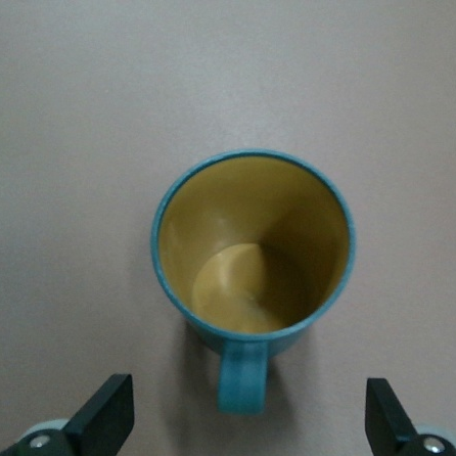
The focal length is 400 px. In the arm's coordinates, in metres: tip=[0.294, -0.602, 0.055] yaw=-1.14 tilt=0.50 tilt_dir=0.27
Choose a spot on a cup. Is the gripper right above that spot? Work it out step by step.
Cup: pixel (253, 230)
Spot straight below the gripper: (250, 399)
Offset right in the picture ~ 0.002 m
Offset up in the picture ~ 0.099 m
Picture right, in the arm's axes = (cos(yaw), sin(yaw)) = (cos(-1.14), sin(-1.14)) = (0.418, -0.909)
Picture up, in the arm's axes = (-sin(yaw), cos(yaw)) = (0.909, 0.418)
Move = offset right * picture right + offset up * picture up = 0.002 * (0.418, -0.909) + 0.099 * (0.909, 0.418) = (0.091, 0.040) m
Target = tip + move = (0.294, -0.602) + (0.091, 0.040) = (0.385, -0.562) m
Length of the move = sqrt(0.091**2 + 0.040**2) = 0.099 m
Lined up (within 0.02 m)? 0.099 >= 0.02, so no
